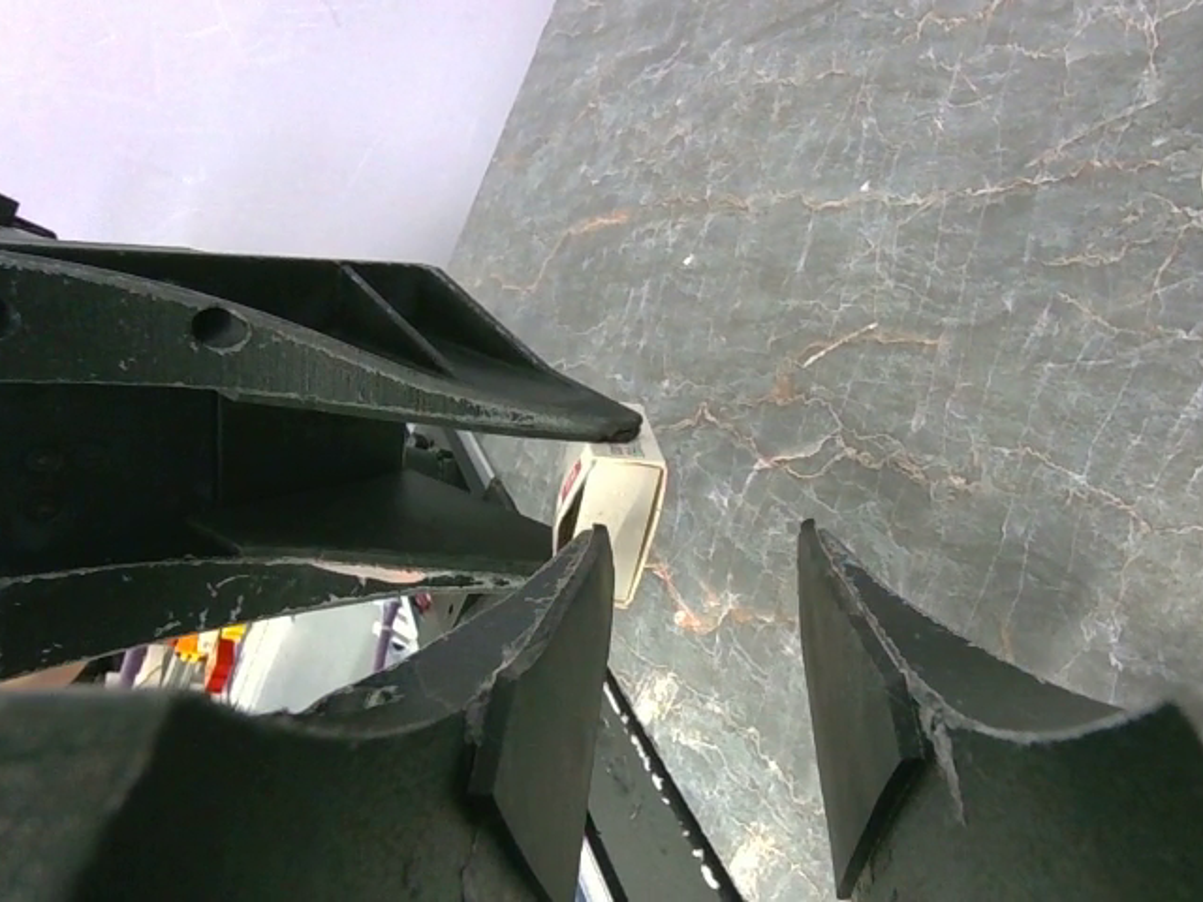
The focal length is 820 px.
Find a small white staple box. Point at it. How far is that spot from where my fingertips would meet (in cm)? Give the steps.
Where the fingertips would meet: pixel (703, 545), depth ≈ 15.0 cm
Small white staple box: pixel (613, 478), depth ≈ 15.7 cm
Ahead = object depth - fingertip depth = 15.7 - 15.0 = 0.7 cm
Right of the fingertips ≈ -1.7 cm
Down from the fingertips ≈ -1.2 cm
Total distance = √(ahead² + right² + down²) = √(0.7² + (-1.7)² + (-1.2)²) = 2.2 cm
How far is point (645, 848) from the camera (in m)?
0.28
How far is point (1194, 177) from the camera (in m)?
0.19
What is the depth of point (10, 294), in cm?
13.2
